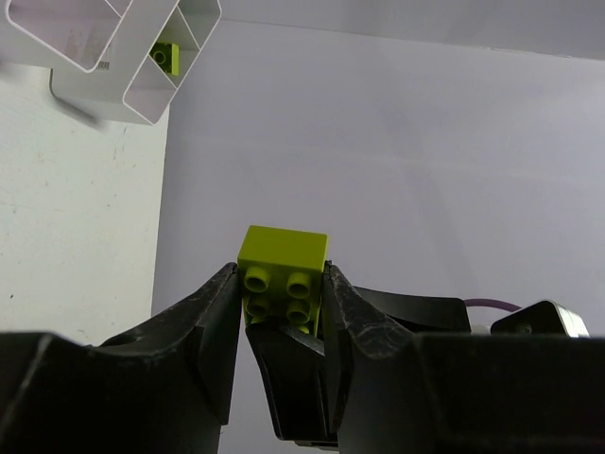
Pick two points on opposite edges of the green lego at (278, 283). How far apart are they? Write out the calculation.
Real size ≈ 3.4 cm
Edges: (274, 316), (285, 230)
Size in pixels = √((285 - 274)² + (316 - 230)²) = 87 px
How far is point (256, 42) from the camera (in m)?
0.744
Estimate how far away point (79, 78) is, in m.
0.351
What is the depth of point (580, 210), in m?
0.746
